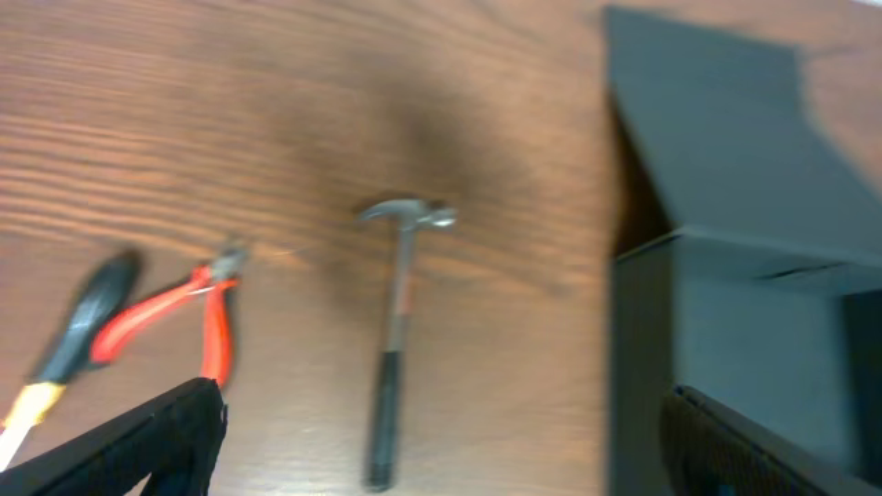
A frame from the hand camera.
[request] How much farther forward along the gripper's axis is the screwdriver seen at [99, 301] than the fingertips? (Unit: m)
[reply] 0.14m
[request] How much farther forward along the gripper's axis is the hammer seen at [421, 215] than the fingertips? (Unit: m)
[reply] 0.22m
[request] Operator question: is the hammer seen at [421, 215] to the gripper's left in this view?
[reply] Yes
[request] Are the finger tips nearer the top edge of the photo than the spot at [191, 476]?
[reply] Yes
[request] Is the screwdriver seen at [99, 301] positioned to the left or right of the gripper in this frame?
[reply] Left
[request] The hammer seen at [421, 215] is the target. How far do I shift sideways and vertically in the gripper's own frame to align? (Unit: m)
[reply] Left 0.02m, down 0.04m
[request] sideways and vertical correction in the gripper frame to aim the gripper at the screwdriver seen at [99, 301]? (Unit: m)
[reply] Left 0.20m, down 0.07m
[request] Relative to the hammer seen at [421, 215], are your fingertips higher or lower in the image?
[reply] Lower
